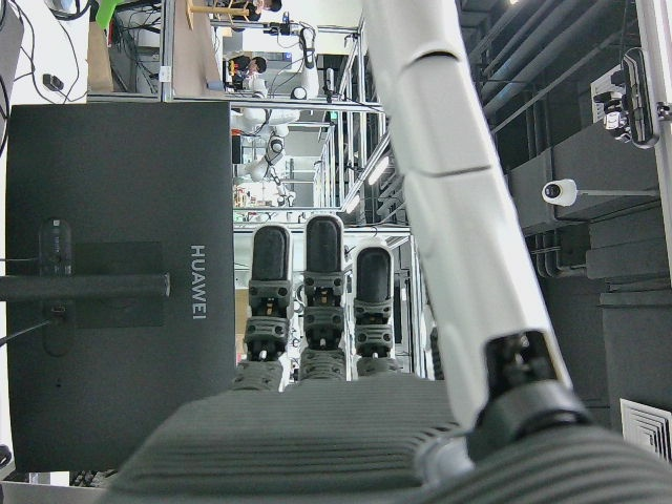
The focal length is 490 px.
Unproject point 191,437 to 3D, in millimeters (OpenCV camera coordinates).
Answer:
(-46, 58, 154)

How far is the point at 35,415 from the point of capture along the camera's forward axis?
2.238 feet

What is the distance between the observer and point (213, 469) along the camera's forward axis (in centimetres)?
13.9

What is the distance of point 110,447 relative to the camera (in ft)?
2.241

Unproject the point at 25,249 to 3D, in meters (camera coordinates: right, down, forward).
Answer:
(-0.441, -0.008, 0.687)

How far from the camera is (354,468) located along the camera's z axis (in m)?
0.139

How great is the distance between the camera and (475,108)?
15.1 cm

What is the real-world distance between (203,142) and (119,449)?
0.454 m

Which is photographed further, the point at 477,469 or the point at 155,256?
the point at 155,256

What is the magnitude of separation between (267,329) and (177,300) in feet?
1.767

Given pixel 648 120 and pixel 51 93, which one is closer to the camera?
pixel 648 120

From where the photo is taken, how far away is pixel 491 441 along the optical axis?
8.7 centimetres

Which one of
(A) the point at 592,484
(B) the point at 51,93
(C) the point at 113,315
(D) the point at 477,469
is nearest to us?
(A) the point at 592,484

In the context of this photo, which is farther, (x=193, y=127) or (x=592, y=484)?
(x=193, y=127)

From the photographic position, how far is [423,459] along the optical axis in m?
0.139

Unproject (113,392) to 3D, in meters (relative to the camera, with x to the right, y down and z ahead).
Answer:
(-0.316, 0.194, 0.687)

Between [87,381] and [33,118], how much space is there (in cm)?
38.7

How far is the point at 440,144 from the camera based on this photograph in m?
0.119

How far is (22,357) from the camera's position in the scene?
0.683m

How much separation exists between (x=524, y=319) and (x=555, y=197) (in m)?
2.615

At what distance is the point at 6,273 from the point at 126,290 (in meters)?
0.212

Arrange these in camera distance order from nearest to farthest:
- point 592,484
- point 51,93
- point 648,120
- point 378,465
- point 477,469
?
point 592,484 < point 477,469 < point 378,465 < point 648,120 < point 51,93
